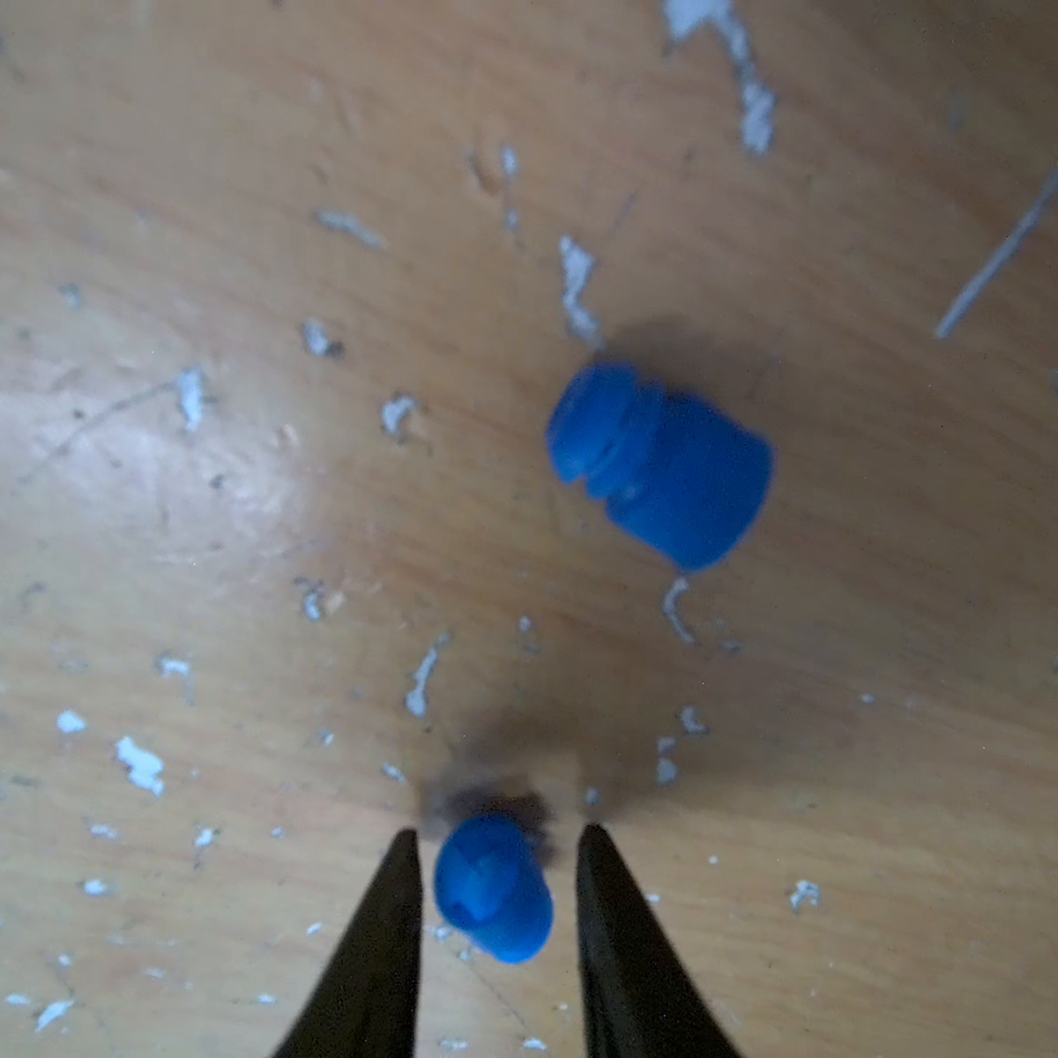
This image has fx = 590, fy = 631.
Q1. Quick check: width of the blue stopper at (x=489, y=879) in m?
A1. Approximately 0.021 m

